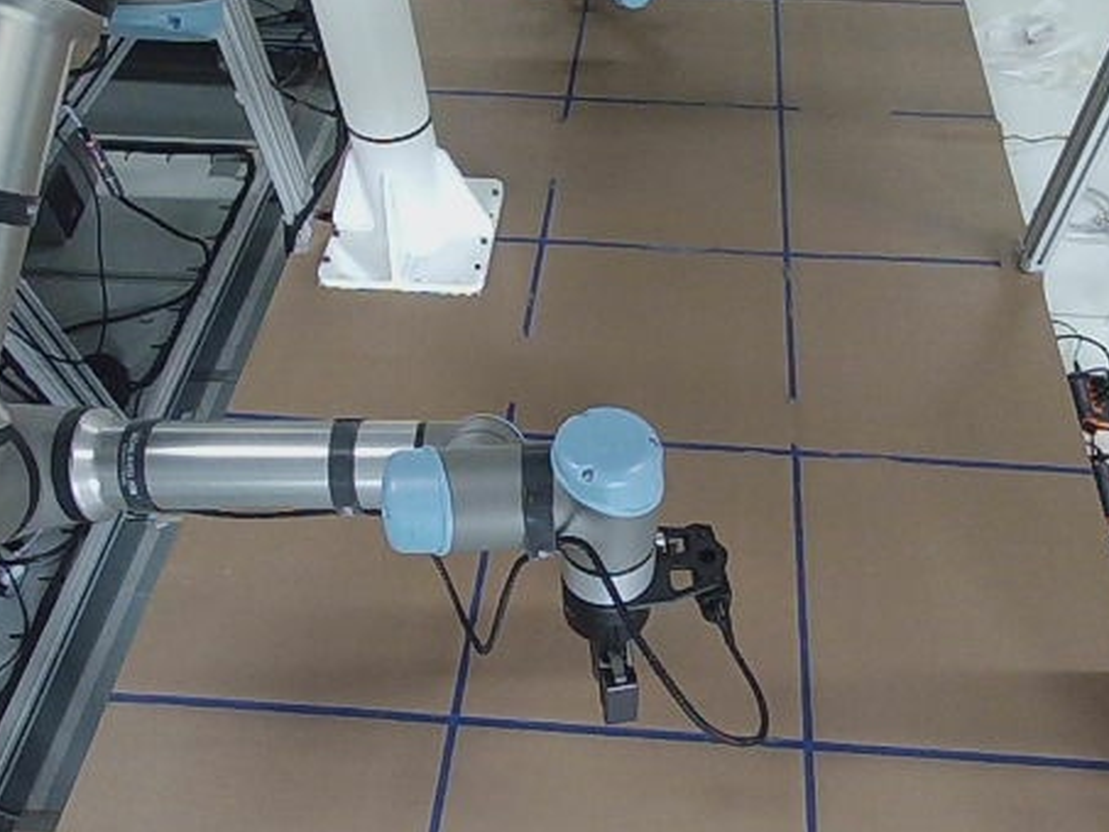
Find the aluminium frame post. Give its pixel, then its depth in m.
(1078, 170), 1.266 m
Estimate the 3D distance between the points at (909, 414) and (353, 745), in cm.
84.8
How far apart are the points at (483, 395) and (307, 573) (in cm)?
34.9
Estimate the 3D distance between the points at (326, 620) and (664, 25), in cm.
141.1
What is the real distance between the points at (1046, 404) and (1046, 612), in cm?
33.8
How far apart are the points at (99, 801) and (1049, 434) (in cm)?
125.9
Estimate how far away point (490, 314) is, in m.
1.389
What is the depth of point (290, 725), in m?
1.018
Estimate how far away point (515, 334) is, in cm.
136.0
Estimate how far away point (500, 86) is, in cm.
173.0
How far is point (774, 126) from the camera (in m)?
1.672
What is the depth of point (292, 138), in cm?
136.3
